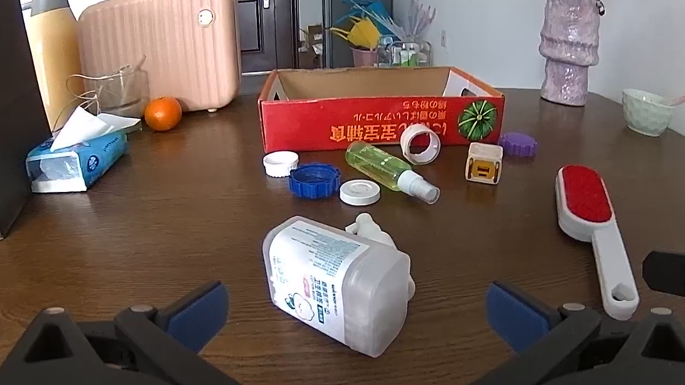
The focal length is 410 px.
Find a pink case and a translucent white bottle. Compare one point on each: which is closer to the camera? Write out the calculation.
Pink case: pixel (178, 25), depth ≈ 60.8 cm
Translucent white bottle: pixel (344, 283), depth ≈ 20.9 cm
Comparison: 20.9 < 60.8
Closer: translucent white bottle
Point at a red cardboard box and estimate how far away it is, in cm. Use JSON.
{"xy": [307, 110], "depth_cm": 49.6}
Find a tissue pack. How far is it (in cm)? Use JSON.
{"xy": [73, 168], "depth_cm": 40.8}
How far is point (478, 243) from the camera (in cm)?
33.9
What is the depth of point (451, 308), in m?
0.269
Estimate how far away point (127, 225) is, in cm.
36.2
